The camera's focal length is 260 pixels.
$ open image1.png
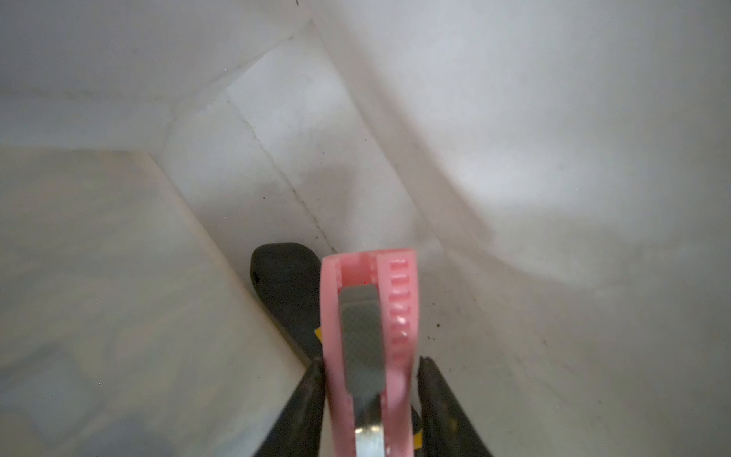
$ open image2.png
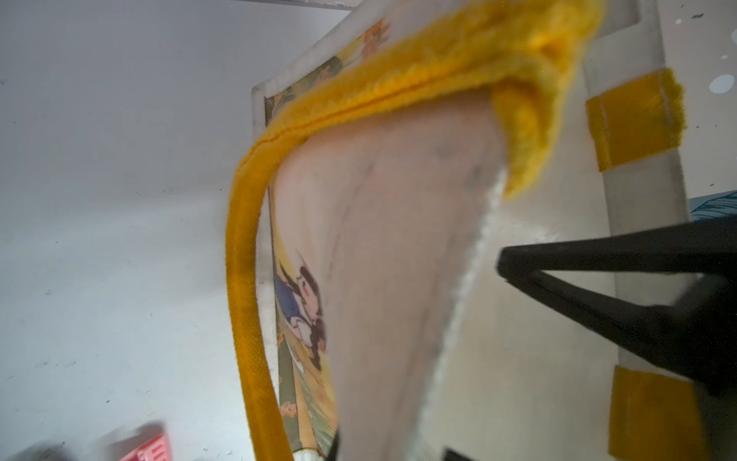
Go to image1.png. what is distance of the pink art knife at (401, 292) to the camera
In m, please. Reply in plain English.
The camera is separated from the pink art knife at (401, 292) by 0.086 m.
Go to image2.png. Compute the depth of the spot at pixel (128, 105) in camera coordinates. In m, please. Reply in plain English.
The camera sees the spot at pixel (128, 105) at a depth of 0.228 m.
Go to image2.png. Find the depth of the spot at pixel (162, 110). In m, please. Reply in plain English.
The distance from the camera to the spot at pixel (162, 110) comes out to 0.238 m.
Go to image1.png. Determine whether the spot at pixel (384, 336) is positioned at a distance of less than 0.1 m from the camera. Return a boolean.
true
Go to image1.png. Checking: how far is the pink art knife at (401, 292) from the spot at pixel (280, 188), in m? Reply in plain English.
Going straight from the pink art knife at (401, 292) to the spot at pixel (280, 188) covers 0.105 m.
